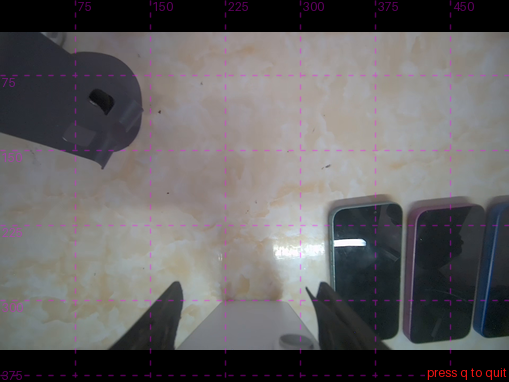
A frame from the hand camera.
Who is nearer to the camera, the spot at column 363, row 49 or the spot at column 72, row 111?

The spot at column 72, row 111

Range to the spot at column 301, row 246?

19.0 cm

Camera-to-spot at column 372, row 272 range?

19.0 cm

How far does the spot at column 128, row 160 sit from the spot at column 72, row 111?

5.8 cm

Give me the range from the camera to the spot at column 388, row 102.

17.4 cm

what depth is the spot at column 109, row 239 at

18.3 cm

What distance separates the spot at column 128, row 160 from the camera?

17.4 cm

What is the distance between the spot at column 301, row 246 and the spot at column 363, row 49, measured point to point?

18.9 cm

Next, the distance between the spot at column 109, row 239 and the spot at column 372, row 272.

27.7 cm

